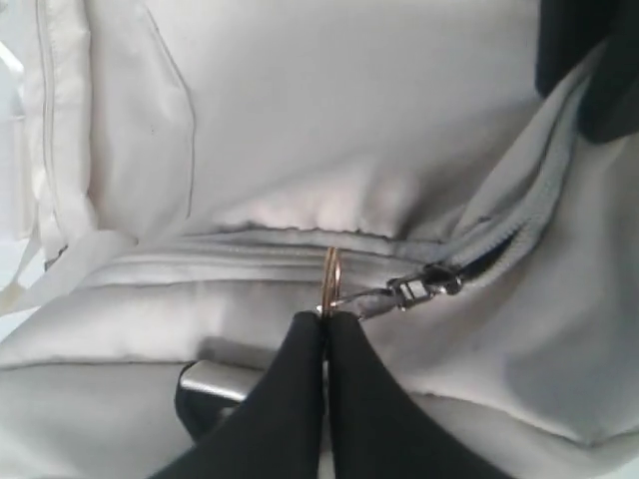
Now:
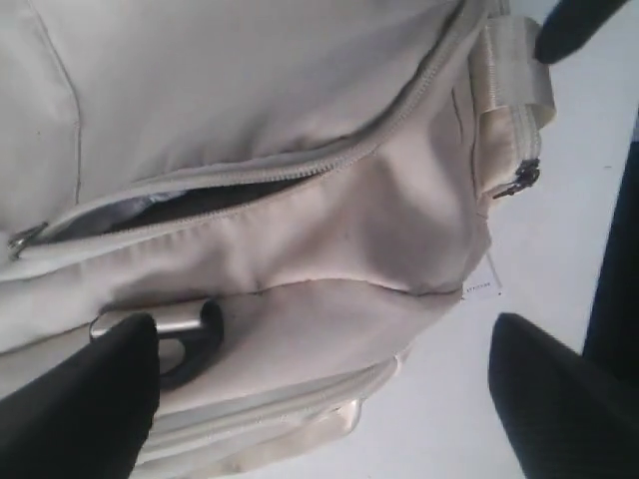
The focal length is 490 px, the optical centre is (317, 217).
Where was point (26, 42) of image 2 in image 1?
[145, 37]
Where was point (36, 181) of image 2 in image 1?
[144, 182]
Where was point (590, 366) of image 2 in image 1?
on the gripper
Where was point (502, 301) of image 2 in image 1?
out of view
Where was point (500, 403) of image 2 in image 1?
on the gripper
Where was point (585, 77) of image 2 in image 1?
out of view
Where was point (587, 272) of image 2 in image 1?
out of view
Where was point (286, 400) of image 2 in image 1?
out of view
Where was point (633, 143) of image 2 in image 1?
out of view
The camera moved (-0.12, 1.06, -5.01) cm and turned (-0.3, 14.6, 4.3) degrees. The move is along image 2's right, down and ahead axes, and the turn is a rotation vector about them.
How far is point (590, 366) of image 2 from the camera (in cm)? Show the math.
Same point in image 1: it moves with the camera, so can't triangulate
Estimated depth ≈ 8.9 cm
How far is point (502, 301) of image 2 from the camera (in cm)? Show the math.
Same point in image 1: out of view, so can't triangulate
Estimated depth ≈ 34.6 cm
